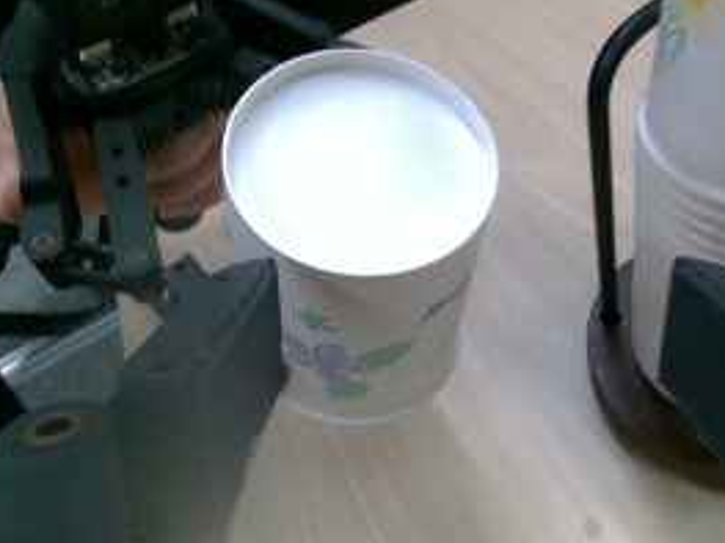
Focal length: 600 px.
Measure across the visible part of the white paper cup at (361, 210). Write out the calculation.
Actual span ≈ 9.4 cm
Endpoints: (361, 50), (361, 423)
Span in the image = 423 - 50 = 373 px
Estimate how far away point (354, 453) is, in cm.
24.1
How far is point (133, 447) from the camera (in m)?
0.066
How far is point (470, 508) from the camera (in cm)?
21.6
